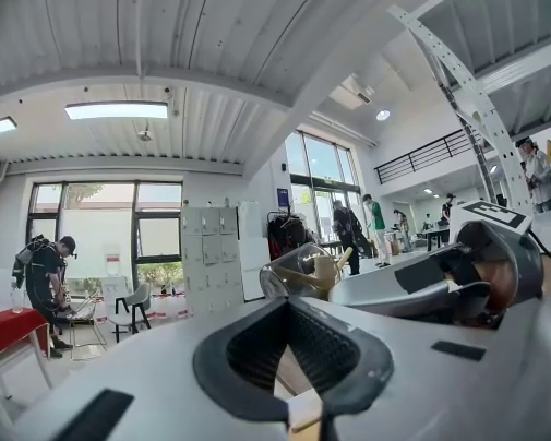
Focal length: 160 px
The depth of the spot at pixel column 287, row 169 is 4.11 meters.
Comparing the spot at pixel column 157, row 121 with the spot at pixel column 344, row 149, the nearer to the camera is the spot at pixel column 157, row 121.
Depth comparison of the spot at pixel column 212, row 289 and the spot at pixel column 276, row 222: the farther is the spot at pixel column 276, row 222.
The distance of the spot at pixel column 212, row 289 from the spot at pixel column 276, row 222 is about 1.68 meters.
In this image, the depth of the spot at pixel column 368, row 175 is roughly 5.99 meters.
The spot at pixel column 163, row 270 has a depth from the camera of 2.70 meters.
